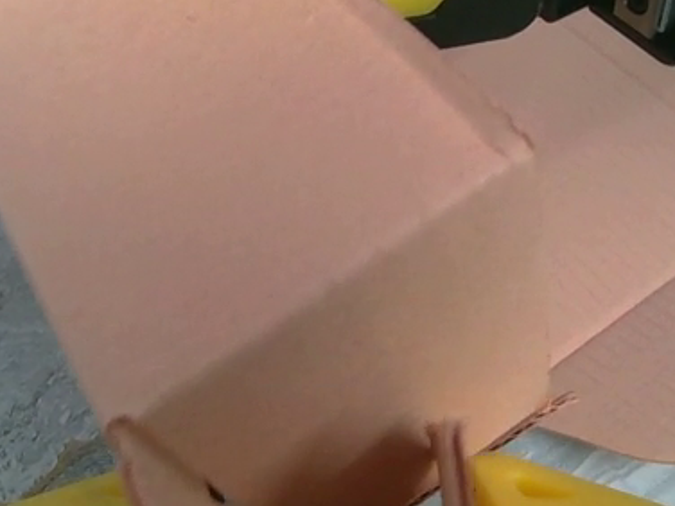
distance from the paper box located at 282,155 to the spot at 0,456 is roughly one hundred twenty-three millimetres
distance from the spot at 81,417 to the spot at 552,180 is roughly one hundred twenty-seven millimetres
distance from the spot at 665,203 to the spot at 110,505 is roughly one hundred fifty-five millimetres
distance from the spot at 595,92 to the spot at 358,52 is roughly one hundred sixty millimetres
